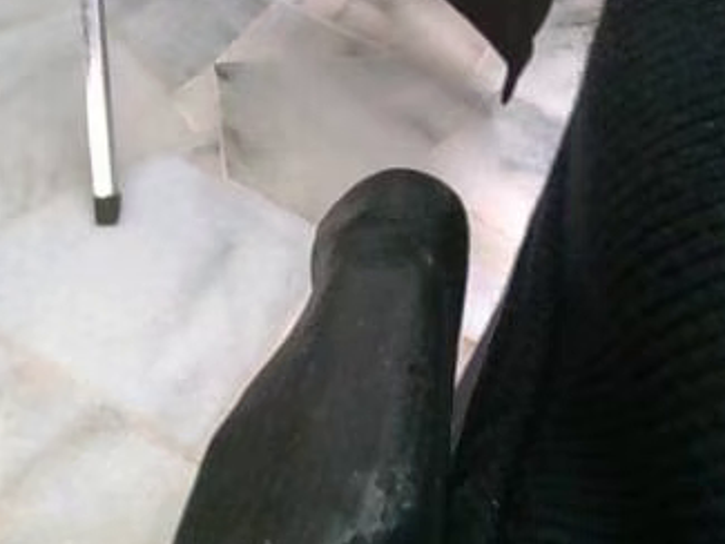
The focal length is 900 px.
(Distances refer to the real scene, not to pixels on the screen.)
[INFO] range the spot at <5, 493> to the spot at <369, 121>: 531mm.
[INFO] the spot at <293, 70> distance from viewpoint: 1112mm.
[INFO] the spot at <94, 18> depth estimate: 903mm.
